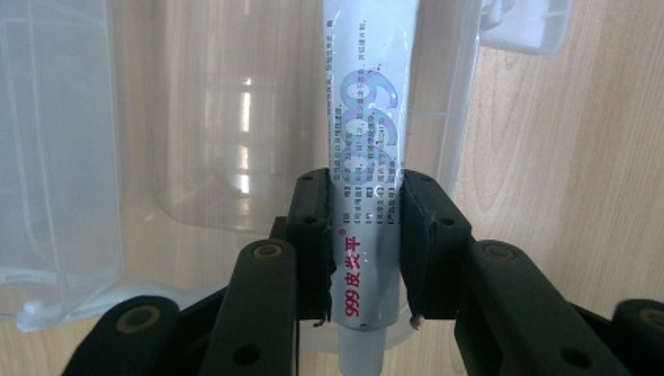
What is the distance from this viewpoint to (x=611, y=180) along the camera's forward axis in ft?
0.691

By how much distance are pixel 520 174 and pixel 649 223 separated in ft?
0.283

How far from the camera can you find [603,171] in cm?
21.0

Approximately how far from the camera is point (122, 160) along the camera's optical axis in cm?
24.5

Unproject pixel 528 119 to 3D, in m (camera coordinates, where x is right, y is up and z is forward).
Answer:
(0.121, 0.042, 0.209)

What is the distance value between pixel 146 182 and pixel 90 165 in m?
0.043

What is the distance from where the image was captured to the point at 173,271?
0.262 meters

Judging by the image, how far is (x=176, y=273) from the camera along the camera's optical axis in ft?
0.859

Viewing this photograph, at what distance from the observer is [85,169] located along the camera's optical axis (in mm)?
248

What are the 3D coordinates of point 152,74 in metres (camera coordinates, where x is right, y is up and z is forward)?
(-0.121, 0.077, 0.229)

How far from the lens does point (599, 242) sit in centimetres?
22.0

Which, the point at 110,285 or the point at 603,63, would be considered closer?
the point at 603,63

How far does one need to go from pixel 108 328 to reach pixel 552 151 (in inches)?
9.37

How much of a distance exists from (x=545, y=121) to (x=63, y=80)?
318mm

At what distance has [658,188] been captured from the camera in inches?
8.22

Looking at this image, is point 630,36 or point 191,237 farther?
point 191,237

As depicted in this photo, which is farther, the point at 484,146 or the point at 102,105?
the point at 102,105

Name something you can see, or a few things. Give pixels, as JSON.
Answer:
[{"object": "tube", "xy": [364, 157]}]
